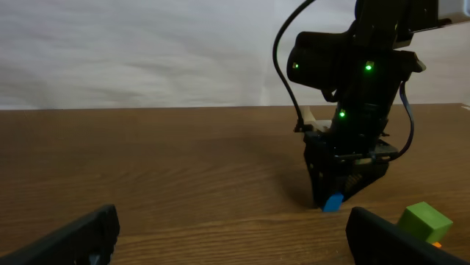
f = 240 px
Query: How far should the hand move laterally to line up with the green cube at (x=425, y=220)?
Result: Right 17.8 centimetres
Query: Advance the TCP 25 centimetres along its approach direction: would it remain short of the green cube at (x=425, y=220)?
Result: No
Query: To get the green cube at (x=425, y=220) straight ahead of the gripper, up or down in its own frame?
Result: Down
